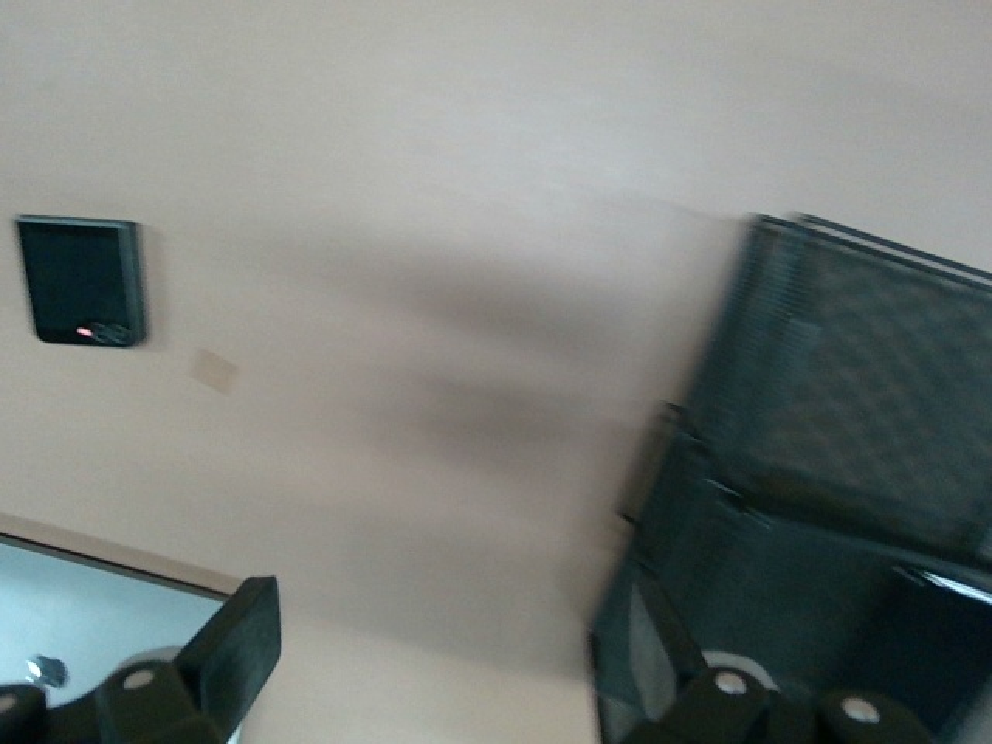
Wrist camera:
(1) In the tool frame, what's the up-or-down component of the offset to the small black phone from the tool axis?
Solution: Offset is 10.6 centimetres up.
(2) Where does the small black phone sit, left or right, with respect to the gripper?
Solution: The answer is left.
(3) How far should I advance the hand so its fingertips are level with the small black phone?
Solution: 24.5 centimetres ahead.
